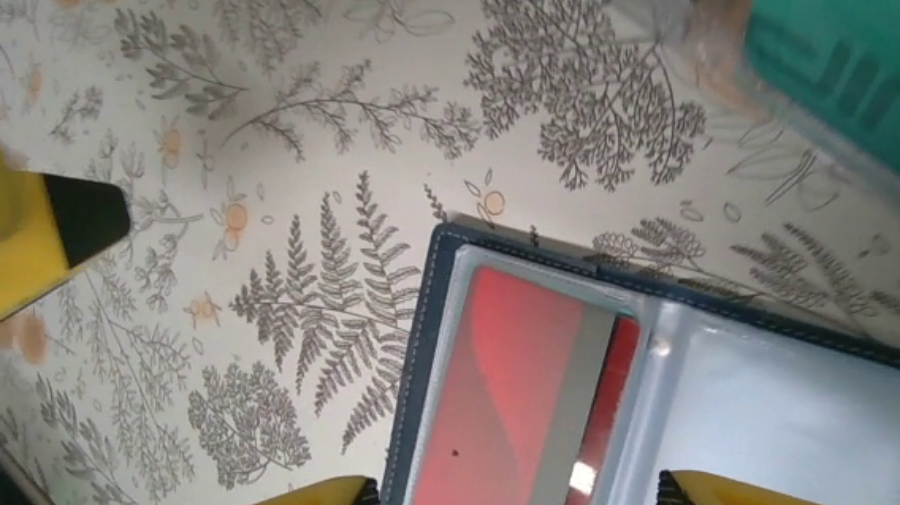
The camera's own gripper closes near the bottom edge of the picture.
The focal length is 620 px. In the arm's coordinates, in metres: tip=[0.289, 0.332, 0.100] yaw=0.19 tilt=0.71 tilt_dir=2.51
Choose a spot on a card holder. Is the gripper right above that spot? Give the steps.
Card holder: at (415, 361)
Going straight down, the gripper lands at: (664, 417)
Gap right in the image ≈ -0.083 m
Gap up in the image ≈ 0.011 m
Image right, in the arm's axes = (cos(yaw), sin(yaw)) = (cos(0.19), sin(0.19)) = (0.982, 0.189)
Image up, in the arm's axes = (-sin(yaw), cos(yaw)) = (-0.189, 0.982)
Move = gap right · image right + gap up · image up = -0.083 · (0.982, 0.189) + 0.011 · (-0.189, 0.982) = (-0.084, -0.005) m
Target = tip + move = (0.289, 0.332) + (-0.084, -0.005) = (0.205, 0.327) m
Length of the move = √((-0.084)² + (-0.005)²) = 0.084 m
Lined up (within 0.02 m)? 0.084 ≥ 0.02, so no
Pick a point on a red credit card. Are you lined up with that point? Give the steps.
Red credit card: at (507, 417)
Going straight down, the gripper lands at: (664, 417)
Gap right in the image ≈ -0.046 m
Gap up in the image ≈ -0.003 m
Image right, in the arm's axes = (cos(yaw), sin(yaw)) = (cos(0.19), sin(0.19)) = (0.982, 0.189)
Image up, in the arm's axes = (-sin(yaw), cos(yaw)) = (-0.189, 0.982)
Move = gap right · image right + gap up · image up = -0.046 · (0.982, 0.189) + (-0.003) · (-0.189, 0.982) = (-0.045, -0.012) m
Target = tip + move = (0.289, 0.332) + (-0.045, -0.012) = (0.244, 0.320) m
Length of the move = √((-0.045)² + (-0.012)²) = 0.047 m
Lined up (within 0.02 m)? 0.047 ≥ 0.02, so no
